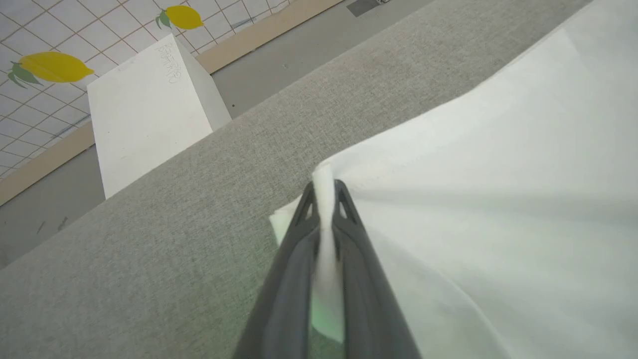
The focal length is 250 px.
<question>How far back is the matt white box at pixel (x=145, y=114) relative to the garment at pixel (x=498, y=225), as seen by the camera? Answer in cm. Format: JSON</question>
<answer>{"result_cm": 35.5}</answer>
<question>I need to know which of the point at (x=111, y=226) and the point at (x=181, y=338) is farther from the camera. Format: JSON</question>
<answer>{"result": "point at (x=111, y=226)"}</answer>
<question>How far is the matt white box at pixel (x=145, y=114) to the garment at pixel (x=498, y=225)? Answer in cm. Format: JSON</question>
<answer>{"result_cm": 55.8}</answer>
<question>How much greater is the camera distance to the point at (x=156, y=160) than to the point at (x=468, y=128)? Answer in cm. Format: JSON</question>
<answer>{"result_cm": 30.1}</answer>
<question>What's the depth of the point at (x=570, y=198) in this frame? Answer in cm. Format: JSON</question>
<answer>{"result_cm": 10.6}</answer>
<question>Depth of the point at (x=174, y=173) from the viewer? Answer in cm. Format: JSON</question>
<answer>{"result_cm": 16.0}</answer>
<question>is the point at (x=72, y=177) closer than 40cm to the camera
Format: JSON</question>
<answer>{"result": false}</answer>
